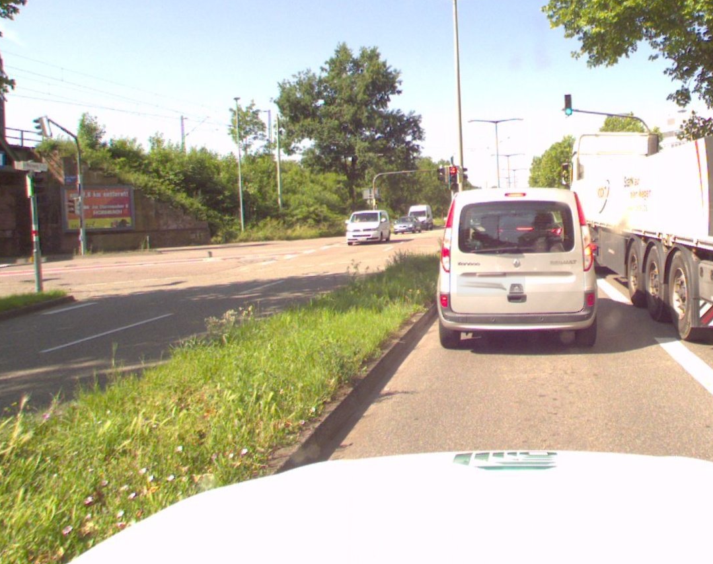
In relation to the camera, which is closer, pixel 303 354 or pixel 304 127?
pixel 303 354

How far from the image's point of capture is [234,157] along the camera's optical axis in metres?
54.1

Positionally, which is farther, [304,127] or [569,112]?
[304,127]

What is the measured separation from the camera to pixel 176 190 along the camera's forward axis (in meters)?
48.6

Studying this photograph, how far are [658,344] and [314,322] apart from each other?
3.90m

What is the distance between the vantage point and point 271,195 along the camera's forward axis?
178ft

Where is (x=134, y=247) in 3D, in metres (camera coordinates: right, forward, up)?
(-13.66, 45.59, 2.43)

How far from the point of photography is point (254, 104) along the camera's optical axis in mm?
59564

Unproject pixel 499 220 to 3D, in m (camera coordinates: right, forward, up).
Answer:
(1.95, 8.41, 0.80)

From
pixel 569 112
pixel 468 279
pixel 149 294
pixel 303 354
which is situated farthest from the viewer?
pixel 569 112

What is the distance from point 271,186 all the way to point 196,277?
40646 mm

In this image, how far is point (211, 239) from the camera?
4701cm

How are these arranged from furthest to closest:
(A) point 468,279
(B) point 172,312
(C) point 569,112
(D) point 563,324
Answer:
(C) point 569,112 → (B) point 172,312 → (A) point 468,279 → (D) point 563,324

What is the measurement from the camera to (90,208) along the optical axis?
44480 millimetres

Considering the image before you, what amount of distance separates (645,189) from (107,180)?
4179 cm

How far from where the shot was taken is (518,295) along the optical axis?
6.59 meters

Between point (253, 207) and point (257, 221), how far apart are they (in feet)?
3.81

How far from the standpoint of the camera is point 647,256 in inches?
337

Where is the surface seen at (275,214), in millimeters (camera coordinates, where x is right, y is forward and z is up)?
(-5643, 51108, 5184)

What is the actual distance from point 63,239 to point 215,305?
3451cm

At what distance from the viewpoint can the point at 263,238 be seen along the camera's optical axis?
4856 cm

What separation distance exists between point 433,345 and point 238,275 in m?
15.5

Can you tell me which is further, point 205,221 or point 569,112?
point 205,221
